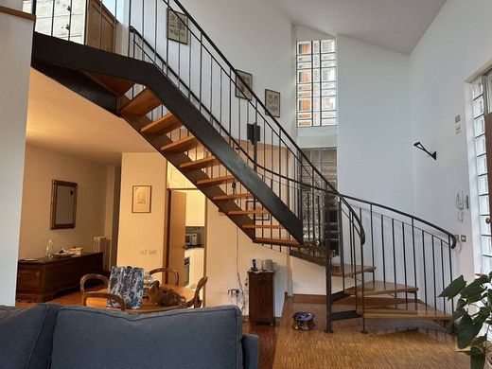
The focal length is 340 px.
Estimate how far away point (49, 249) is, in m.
6.17
